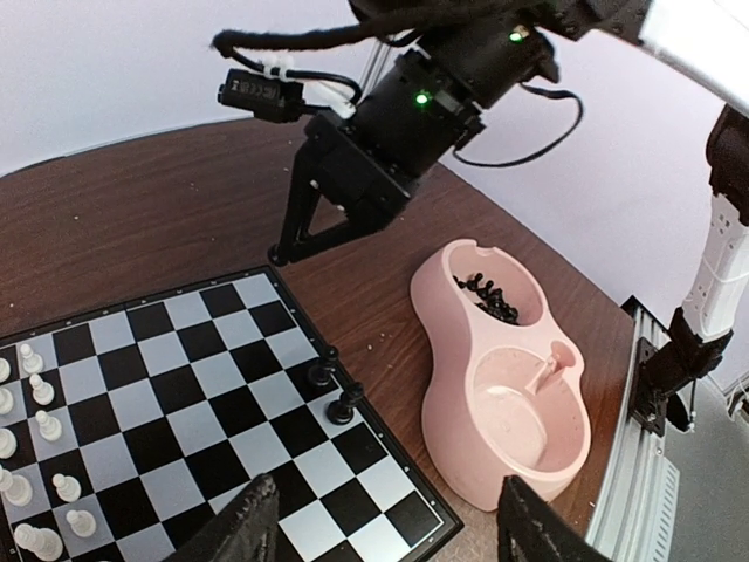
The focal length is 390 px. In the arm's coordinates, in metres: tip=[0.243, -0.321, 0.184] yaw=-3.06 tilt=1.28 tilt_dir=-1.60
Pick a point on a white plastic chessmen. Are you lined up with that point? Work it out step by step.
White plastic chessmen: at (68, 486)
Where the gripper would land, going straight down: below the picture
Offset right in the picture ≈ -0.143 m
Offset up in the picture ≈ 0.008 m
Picture right, in the arm's axes = (cos(yaw), sin(yaw)) = (cos(-3.06), sin(-3.06)) = (-0.997, -0.082)
Picture up, in the arm's axes = (-sin(yaw), cos(yaw)) = (0.082, -0.997)
Move = offset right · picture right + offset up · picture up = -0.143 · (-0.997, -0.082) + 0.008 · (0.082, -0.997) = (0.143, 0.004) m
Target = tip + move = (0.243, -0.321) + (0.143, 0.004) = (0.386, -0.317) m
Length of the move = √(0.143² + 0.004²) = 0.143 m
Lined up (within 0.02 m)? 0.143 ≥ 0.02, so no
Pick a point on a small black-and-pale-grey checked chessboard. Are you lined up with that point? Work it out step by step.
Small black-and-pale-grey checked chessboard: at (183, 395)
Where the gripper would land, going straight down: below the picture
Offset right in the picture ≈ -0.092 m
Offset up in the picture ≈ 0.096 m
Picture right, in the arm's axes = (cos(yaw), sin(yaw)) = (cos(-3.06), sin(-3.06)) = (-0.997, -0.082)
Picture up, in the arm's axes = (-sin(yaw), cos(yaw)) = (0.082, -0.997)
Move = offset right · picture right + offset up · picture up = -0.092 · (-0.997, -0.082) + 0.096 · (0.082, -0.997) = (0.100, -0.088) m
Target = tip + move = (0.243, -0.321) + (0.100, -0.088) = (0.343, -0.409) m
Length of the move = √(0.100² + (-0.088)²) = 0.133 m
Lined up (within 0.02 m)? 0.133 ≥ 0.02, so no
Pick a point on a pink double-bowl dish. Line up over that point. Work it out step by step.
Pink double-bowl dish: at (503, 415)
Where the gripper would land, going straight down: below the picture
Offset right in the picture ≈ 0.174 m
Offset up in the picture ≈ 0.147 m
Picture right, in the arm's axes = (cos(yaw), sin(yaw)) = (cos(-3.06), sin(-3.06)) = (-0.997, -0.082)
Picture up, in the arm's axes = (-sin(yaw), cos(yaw)) = (0.082, -0.997)
Move = offset right · picture right + offset up · picture up = 0.174 · (-0.997, -0.082) + 0.147 · (0.082, -0.997) = (-0.161, -0.161) m
Target = tip + move = (0.243, -0.321) + (-0.161, -0.161) = (0.082, -0.482) m
Length of the move = √((-0.161)² + (-0.161)²) = 0.228 m
Lined up before moving (within 0.02 m)? 0.228 ≥ 0.02, so no
